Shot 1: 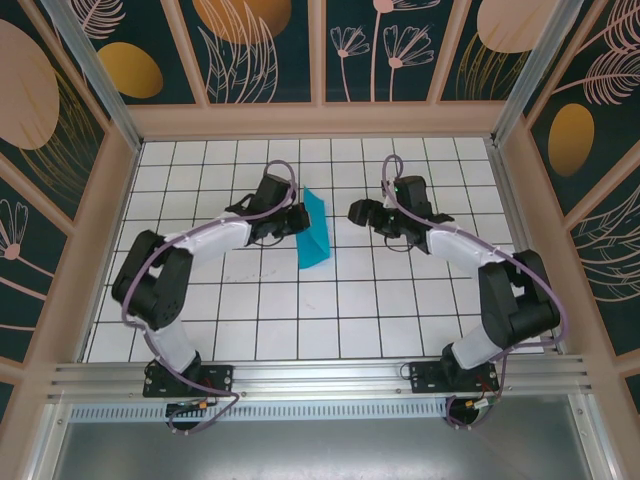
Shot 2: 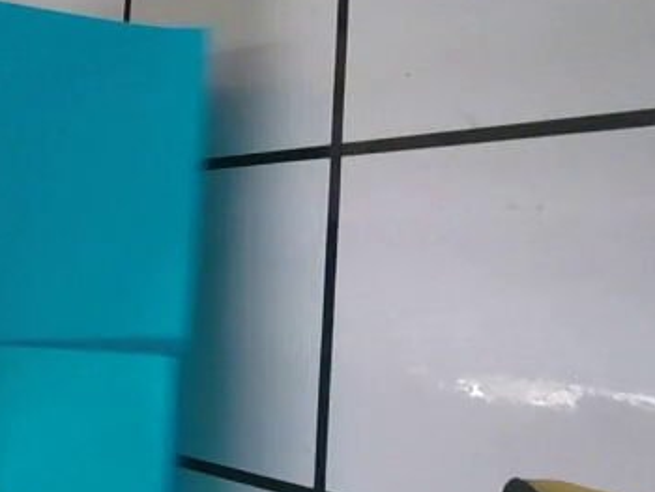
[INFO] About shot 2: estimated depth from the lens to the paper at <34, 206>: 20 cm.
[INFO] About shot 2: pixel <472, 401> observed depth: 19 cm.
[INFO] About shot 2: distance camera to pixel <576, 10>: 19 cm.
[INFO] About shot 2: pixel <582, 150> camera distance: 18 cm.
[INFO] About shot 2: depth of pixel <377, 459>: 20 cm.
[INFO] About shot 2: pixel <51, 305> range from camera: 19 cm.
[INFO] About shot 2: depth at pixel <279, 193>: 23 cm.
